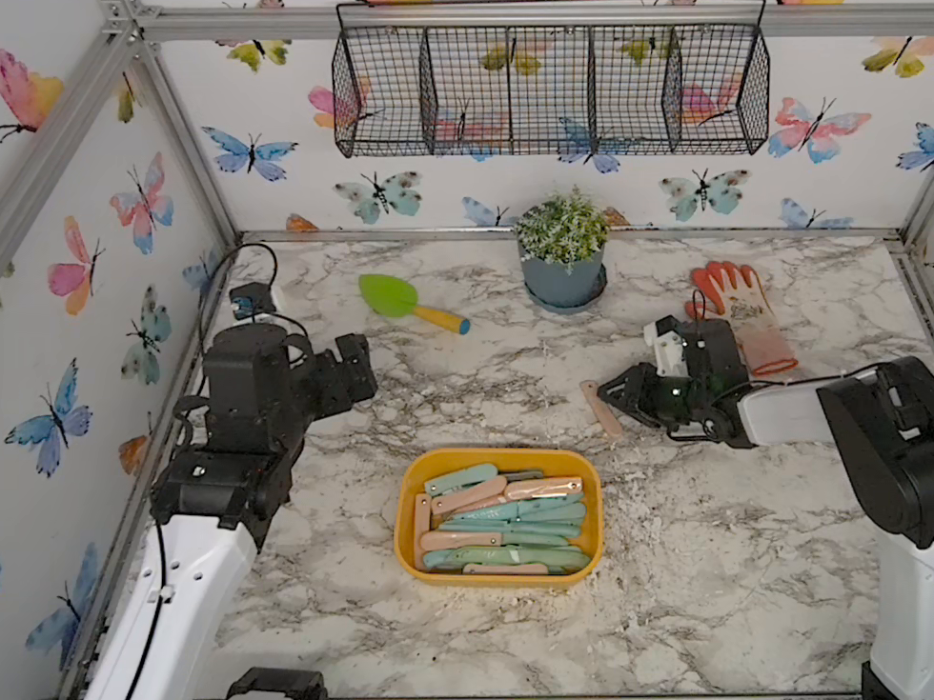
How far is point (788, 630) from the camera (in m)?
0.832
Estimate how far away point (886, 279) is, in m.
1.177
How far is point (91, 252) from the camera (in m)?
0.923
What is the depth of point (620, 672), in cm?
80.4
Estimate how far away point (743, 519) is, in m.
0.917
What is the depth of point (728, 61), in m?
0.972
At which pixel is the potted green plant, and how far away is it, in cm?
(562, 237), 101.0 cm
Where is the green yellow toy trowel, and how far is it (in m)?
(393, 295), 1.161 m
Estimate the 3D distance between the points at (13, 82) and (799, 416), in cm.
90.4
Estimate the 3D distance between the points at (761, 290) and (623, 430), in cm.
33.8
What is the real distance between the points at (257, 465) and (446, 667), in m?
0.410
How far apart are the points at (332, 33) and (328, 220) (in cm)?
39.7
